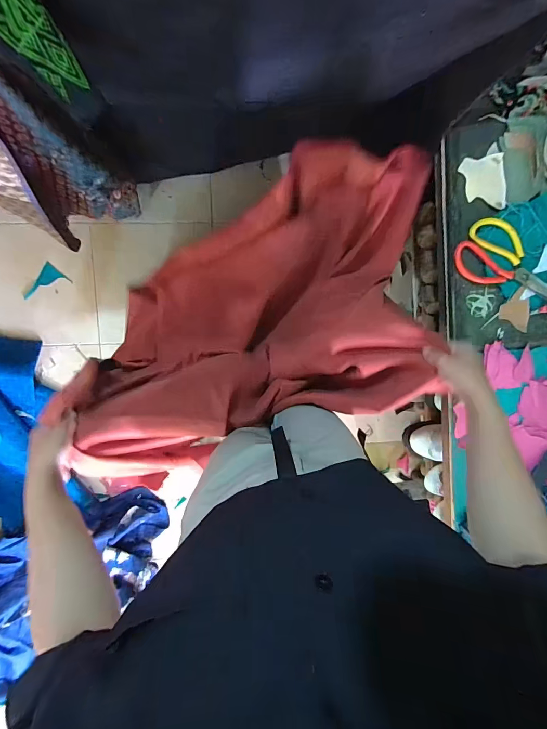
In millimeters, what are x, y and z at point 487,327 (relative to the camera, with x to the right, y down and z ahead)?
(397, -67, 637)

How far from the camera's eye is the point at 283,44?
0.566m

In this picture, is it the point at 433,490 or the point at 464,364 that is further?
the point at 433,490

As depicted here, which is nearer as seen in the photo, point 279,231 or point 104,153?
point 279,231

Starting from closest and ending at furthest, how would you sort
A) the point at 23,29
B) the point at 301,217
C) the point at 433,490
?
the point at 23,29
the point at 301,217
the point at 433,490

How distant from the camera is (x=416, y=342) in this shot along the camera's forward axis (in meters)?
0.528

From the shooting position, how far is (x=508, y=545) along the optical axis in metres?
0.341

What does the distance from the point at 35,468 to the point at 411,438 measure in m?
0.782

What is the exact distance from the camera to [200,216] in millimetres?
1227

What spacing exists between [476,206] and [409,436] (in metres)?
0.528

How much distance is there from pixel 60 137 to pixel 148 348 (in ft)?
1.859

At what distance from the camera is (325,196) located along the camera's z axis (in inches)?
28.49

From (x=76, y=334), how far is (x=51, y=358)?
0.382 feet

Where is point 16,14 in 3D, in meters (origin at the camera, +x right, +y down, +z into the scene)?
(-0.262, -0.358, 0.370)

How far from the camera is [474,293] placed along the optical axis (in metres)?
0.636

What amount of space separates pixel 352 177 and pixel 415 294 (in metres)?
0.526

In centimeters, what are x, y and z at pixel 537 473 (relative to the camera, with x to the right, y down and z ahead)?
(52.0, 21.6, 66.6)

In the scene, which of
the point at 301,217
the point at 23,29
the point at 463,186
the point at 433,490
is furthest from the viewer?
the point at 433,490

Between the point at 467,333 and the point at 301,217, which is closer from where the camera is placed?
the point at 467,333

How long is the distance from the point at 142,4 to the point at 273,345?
0.590 meters

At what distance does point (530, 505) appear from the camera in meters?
0.364

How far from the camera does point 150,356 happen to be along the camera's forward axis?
105.8cm

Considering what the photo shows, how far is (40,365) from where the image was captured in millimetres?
1202
